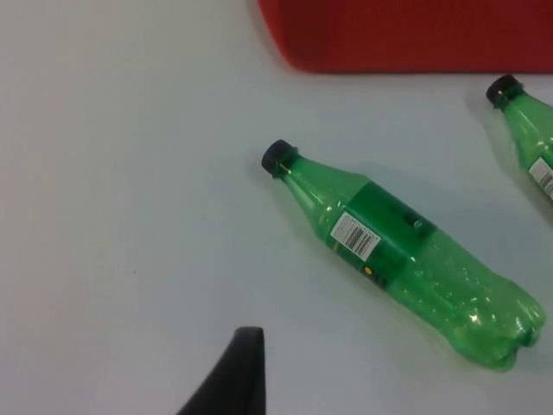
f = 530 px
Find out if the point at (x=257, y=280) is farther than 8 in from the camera yep
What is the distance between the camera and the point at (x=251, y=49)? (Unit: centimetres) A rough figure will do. Estimated at 54 cm.
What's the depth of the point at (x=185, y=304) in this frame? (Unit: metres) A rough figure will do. About 0.40 m.
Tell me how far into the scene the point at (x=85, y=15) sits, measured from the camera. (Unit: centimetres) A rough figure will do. Roughly 54 cm.
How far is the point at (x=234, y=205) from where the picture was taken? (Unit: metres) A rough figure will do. 0.45 m or so.
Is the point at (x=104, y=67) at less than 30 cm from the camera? nope
